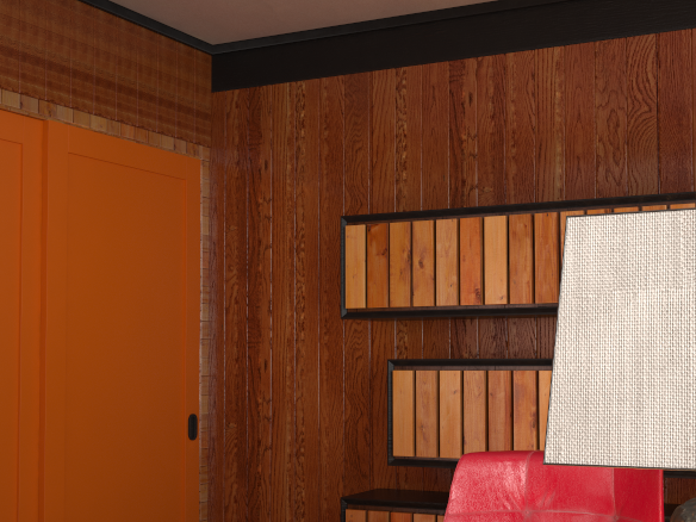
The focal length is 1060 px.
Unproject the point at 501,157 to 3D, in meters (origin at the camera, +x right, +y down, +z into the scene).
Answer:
(0.59, -0.40, 4.04)

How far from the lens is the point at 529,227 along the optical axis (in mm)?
3616

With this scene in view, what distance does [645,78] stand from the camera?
3.77 meters

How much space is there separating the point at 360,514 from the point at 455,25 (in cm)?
192

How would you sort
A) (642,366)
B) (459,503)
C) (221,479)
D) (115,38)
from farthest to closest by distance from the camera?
(221,479) → (115,38) → (459,503) → (642,366)

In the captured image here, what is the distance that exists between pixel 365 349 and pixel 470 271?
732mm

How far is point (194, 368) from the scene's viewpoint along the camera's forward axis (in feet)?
15.0

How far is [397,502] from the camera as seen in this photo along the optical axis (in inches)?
150

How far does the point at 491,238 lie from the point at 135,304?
1.50 m

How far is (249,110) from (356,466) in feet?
5.23

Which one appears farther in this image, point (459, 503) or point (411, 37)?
point (411, 37)

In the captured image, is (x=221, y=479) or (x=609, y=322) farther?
(x=221, y=479)

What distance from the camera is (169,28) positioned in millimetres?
4494

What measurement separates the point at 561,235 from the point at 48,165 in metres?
1.85

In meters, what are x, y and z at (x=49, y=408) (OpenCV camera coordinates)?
(-1.06, 0.53, 3.86)

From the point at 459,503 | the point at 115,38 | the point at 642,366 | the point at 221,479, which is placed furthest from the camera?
the point at 221,479

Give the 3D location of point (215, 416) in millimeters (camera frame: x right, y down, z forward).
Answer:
(-570, 673, 4611)

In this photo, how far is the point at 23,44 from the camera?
12.6 feet

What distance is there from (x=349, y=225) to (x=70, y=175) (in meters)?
1.04

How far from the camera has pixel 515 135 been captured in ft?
13.2

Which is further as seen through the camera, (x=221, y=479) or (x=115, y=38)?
(x=221, y=479)

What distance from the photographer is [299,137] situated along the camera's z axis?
451 cm

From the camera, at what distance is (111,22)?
13.9ft
